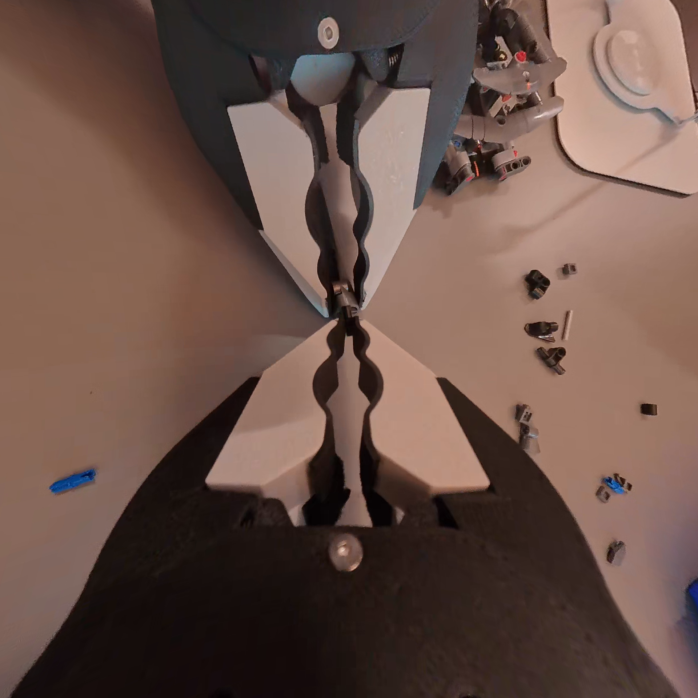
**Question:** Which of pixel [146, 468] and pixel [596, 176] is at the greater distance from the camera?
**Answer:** Pixel [596, 176].

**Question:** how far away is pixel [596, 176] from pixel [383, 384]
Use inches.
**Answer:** 11.7 in.

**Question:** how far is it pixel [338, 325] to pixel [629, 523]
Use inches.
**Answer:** 10.0 in.

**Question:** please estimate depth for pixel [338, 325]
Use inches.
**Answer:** 4.9 in.

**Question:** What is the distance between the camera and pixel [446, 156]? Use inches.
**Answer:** 7.6 in.

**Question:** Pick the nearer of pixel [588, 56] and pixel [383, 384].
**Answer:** Pixel [383, 384].

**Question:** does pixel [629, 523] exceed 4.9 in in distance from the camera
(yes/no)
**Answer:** Yes.

